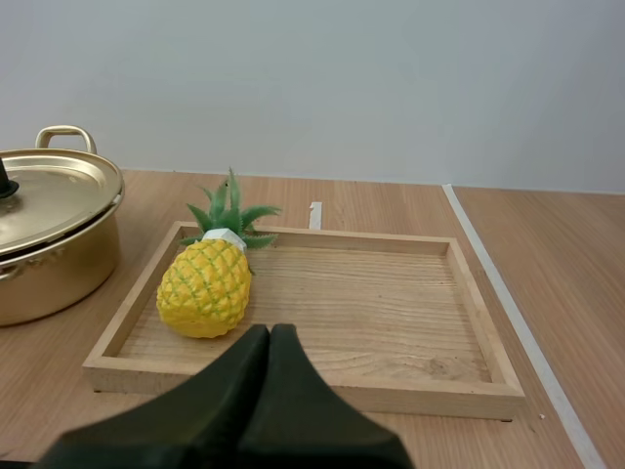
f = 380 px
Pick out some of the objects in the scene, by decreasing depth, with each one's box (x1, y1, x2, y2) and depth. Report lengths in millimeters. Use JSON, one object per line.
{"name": "wooden tray", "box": [83, 222, 524, 419], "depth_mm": 280}
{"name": "gold metal pot", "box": [0, 126, 123, 325], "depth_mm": 248}
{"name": "yellow toy pineapple", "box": [157, 170, 280, 338], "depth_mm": 234}

